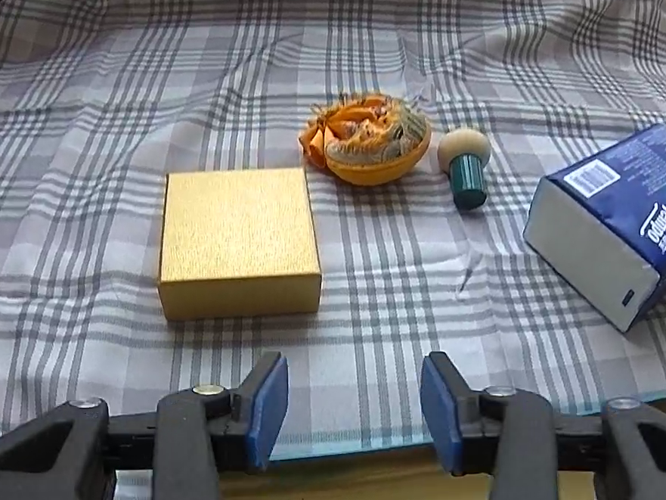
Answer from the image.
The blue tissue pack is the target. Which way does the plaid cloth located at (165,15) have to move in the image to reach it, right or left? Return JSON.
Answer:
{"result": "right"}
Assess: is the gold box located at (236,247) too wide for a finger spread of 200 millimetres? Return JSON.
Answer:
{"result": false}
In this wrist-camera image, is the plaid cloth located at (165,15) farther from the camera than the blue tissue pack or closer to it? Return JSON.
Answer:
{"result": "farther"}
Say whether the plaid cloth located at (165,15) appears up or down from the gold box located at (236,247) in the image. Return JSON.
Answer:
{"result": "up"}
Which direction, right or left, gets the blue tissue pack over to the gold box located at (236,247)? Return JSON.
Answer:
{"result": "left"}
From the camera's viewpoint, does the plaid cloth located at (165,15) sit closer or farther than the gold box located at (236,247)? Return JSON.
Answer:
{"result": "farther"}
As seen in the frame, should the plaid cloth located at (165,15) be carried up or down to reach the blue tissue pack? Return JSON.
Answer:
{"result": "down"}
